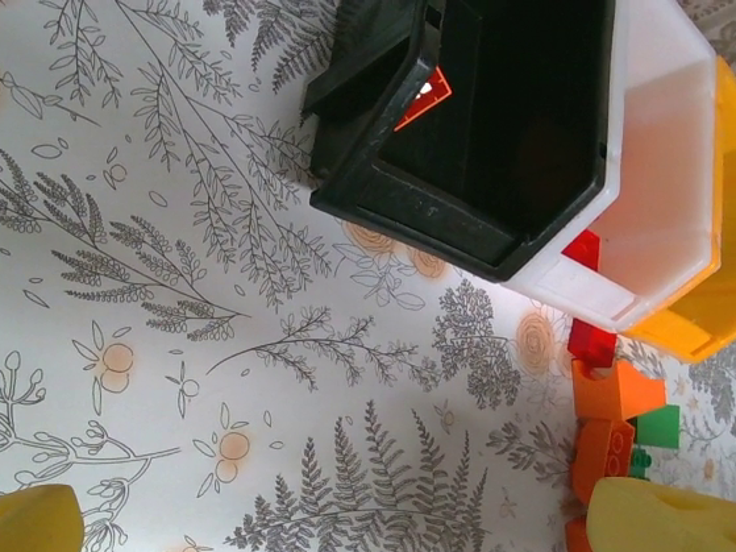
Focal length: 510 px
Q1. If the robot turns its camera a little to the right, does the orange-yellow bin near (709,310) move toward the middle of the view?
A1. Yes

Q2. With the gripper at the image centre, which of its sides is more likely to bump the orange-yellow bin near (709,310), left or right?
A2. Right

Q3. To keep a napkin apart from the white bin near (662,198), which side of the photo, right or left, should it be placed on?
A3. Left

